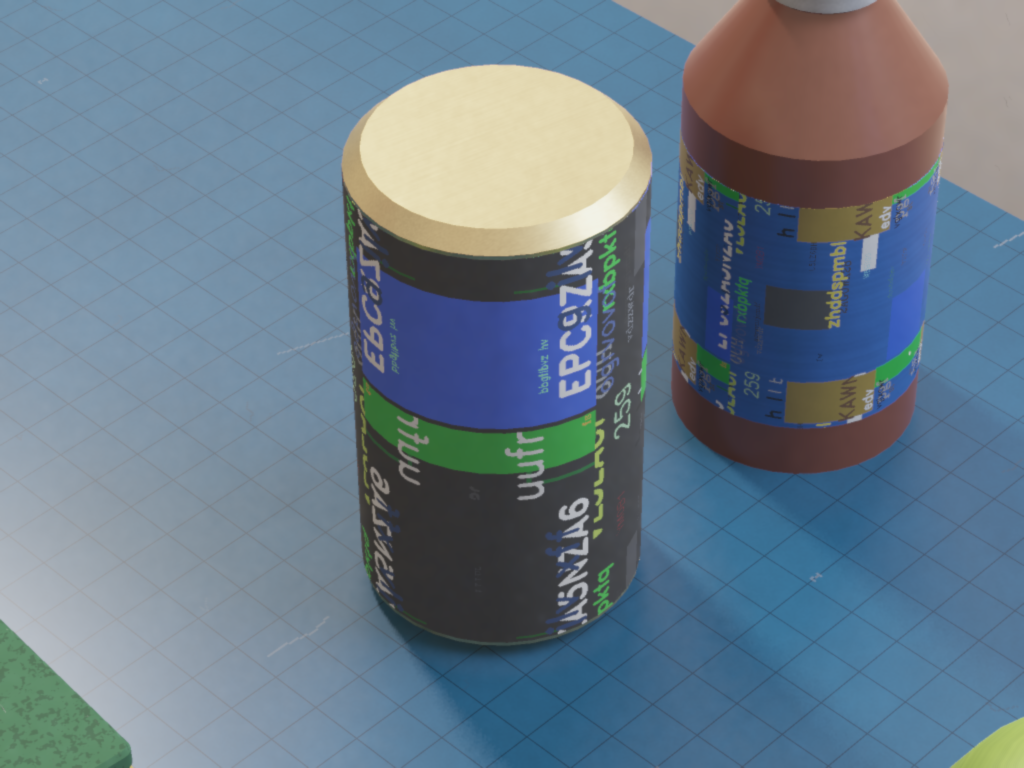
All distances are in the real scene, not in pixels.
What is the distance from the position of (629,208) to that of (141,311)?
0.202 metres

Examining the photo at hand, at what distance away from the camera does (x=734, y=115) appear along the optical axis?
69.0 cm

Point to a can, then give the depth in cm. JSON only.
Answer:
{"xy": [498, 349], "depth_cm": 63.9}

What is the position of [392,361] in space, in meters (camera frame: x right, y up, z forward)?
(-0.026, 0.005, 0.653)

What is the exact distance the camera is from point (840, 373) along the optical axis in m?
0.726

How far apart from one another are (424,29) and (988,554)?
0.261 meters

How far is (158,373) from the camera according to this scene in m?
0.776

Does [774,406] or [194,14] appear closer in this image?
[774,406]

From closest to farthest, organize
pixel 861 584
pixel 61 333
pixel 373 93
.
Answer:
pixel 861 584 < pixel 61 333 < pixel 373 93

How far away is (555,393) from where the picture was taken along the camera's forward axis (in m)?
0.650

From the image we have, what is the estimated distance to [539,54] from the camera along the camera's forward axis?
2.894 ft

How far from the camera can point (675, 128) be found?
0.854 m

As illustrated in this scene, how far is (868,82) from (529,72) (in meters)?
0.078

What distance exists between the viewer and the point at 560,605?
27.29 inches

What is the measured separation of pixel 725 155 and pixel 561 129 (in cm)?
5.9

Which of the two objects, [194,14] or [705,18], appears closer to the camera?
[194,14]

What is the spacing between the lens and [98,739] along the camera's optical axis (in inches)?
25.22

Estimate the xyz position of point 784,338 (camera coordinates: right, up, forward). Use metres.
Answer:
(0.064, 0.011, 0.719)
